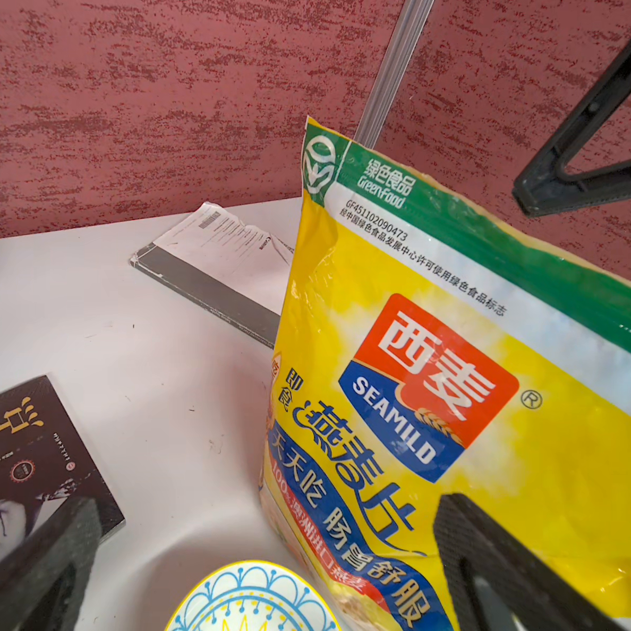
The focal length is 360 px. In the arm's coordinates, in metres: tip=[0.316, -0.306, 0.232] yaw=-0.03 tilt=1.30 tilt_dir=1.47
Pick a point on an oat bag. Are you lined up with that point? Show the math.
Oat bag: at (478, 368)
Where the gripper would land if lowered vertically: below the image
Gap right in the image: about 0.079 m
Gap up in the image: about 0.049 m
Image right, in the arm's axes = (cos(yaw), sin(yaw)) = (cos(-0.03), sin(-0.03)) = (1.000, -0.030)
Image up, in the arm's axes = (-sin(yaw), cos(yaw)) = (0.030, 1.000)
Move = gap right * image right + gap up * image up = 0.079 * (1.000, -0.030) + 0.049 * (0.030, 1.000) = (0.080, 0.047) m
New position = tip + move = (0.316, -0.306) + (0.080, 0.047) = (0.396, -0.259) m
Length of the move = sqrt(0.080^2 + 0.047^2) = 0.093 m
Lined up (within 0.02 m)? 0.093 >= 0.02, so no
